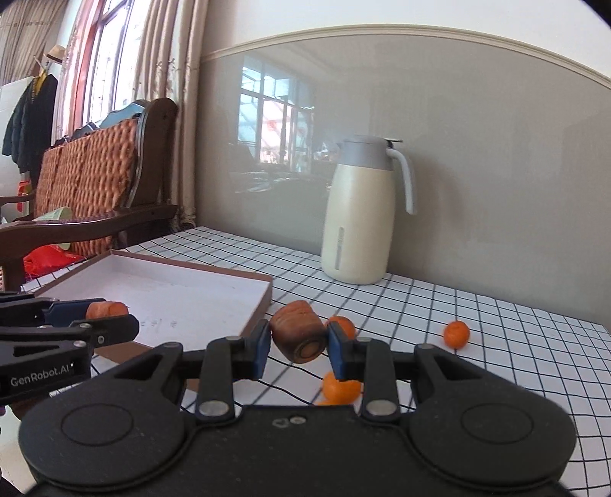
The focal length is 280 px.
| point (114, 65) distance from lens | 111.4 cm |
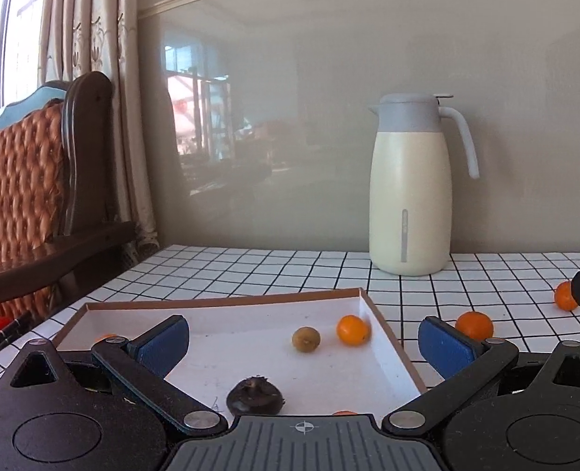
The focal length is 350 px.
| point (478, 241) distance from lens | 59.6 cm |
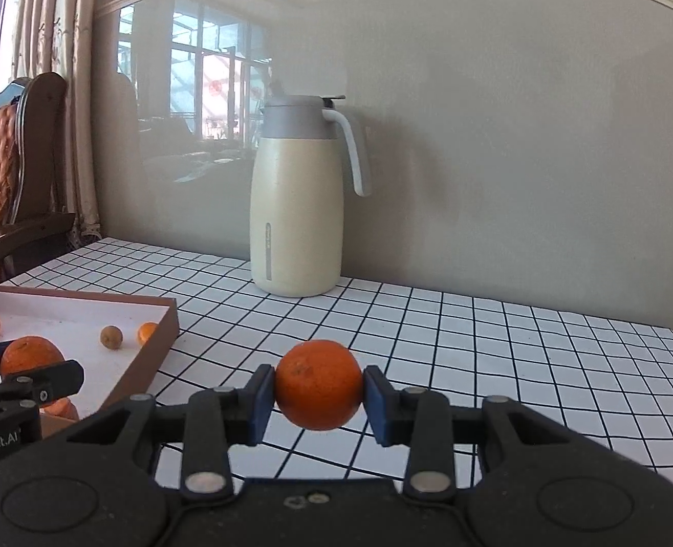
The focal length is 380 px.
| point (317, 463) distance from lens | 26.4 cm |
